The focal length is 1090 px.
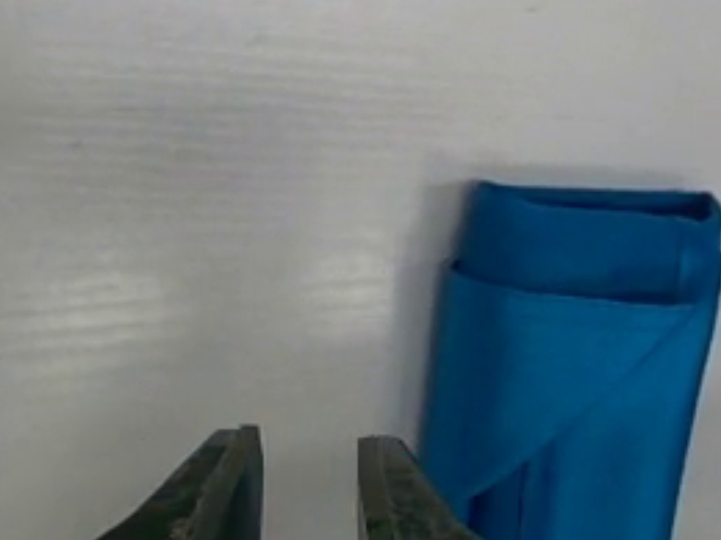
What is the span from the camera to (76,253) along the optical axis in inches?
8.43

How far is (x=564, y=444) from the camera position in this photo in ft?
0.850

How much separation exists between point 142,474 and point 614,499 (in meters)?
0.121

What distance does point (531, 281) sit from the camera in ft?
0.821

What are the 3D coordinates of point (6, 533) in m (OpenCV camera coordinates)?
(-0.074, 0.055, 0.223)

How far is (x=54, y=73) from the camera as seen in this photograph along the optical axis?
203mm

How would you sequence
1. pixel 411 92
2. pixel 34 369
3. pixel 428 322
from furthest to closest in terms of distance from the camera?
pixel 428 322 > pixel 411 92 > pixel 34 369

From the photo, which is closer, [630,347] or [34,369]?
[34,369]

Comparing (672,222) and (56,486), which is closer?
(56,486)

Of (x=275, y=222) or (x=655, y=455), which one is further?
(x=655, y=455)

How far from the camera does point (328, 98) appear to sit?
0.232 m

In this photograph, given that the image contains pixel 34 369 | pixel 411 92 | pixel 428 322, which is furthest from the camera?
pixel 428 322

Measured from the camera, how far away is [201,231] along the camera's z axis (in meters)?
0.226

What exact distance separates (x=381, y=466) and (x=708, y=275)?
6.78 inches

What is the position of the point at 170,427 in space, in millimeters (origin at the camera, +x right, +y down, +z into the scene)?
(-42, 35, 235)

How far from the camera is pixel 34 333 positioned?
214mm

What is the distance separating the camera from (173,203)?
0.221 meters

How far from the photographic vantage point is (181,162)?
8.65 inches

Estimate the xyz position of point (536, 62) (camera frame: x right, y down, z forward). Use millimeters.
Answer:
(41, -48, 256)

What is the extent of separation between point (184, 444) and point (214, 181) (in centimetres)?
5.9

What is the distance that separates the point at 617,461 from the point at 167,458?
113mm

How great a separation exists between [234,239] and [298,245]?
0.015 meters

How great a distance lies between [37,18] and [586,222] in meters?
0.129
